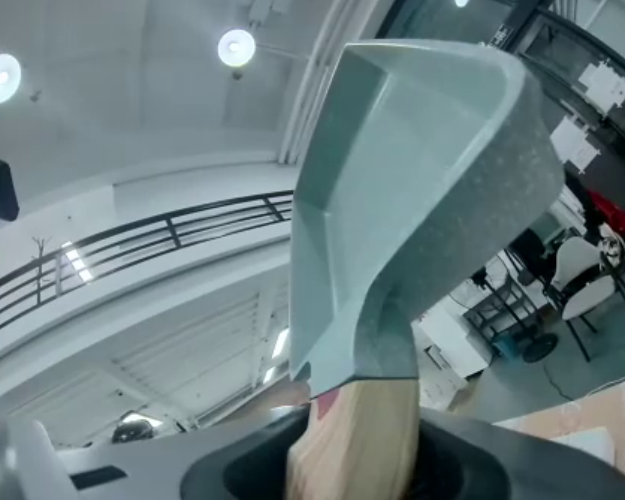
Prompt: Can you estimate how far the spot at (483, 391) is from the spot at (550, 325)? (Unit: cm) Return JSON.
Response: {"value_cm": 112}

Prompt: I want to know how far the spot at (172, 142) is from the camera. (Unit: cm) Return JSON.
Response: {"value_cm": 366}

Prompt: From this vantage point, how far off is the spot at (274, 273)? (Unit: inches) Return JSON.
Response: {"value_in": 92}

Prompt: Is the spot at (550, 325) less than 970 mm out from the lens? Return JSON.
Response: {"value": false}

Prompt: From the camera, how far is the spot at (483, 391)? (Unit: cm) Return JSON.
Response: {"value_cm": 177}

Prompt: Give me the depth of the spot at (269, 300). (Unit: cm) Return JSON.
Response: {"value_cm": 294}

